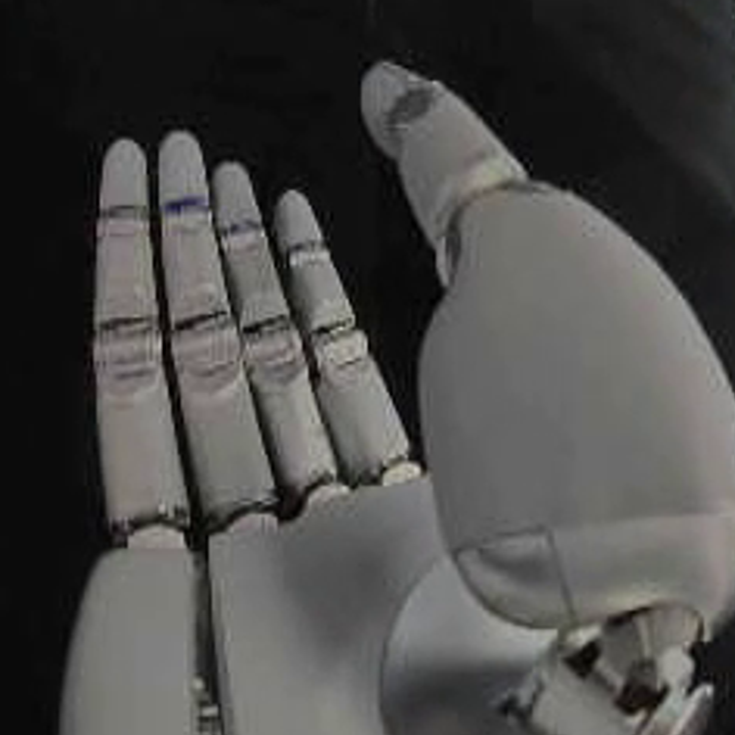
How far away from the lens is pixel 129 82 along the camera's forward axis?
1.510ft

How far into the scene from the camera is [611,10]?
0.666 m

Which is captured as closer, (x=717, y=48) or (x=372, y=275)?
(x=372, y=275)

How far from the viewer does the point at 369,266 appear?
1.882ft

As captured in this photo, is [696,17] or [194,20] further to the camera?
[696,17]

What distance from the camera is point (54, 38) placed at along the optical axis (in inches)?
16.73

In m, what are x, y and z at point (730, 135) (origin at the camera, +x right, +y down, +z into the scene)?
(1.002, -0.457, 0.798)

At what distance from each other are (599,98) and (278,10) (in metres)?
0.621

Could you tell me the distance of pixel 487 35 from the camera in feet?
1.964

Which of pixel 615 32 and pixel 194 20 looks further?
pixel 615 32

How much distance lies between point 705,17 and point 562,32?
0.665 m

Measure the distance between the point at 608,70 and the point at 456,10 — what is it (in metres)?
0.366

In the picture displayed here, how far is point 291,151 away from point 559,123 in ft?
1.578

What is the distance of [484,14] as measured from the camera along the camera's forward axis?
0.593 m

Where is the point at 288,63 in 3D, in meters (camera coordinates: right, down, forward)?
(-0.122, -0.335, 0.522)

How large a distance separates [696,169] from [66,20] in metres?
1.275

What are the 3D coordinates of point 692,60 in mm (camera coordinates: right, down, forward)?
(850, -598, 746)

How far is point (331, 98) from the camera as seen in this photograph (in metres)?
0.543

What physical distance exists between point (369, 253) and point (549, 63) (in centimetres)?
46.1

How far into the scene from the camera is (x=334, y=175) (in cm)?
55.3

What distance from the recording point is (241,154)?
0.517 m
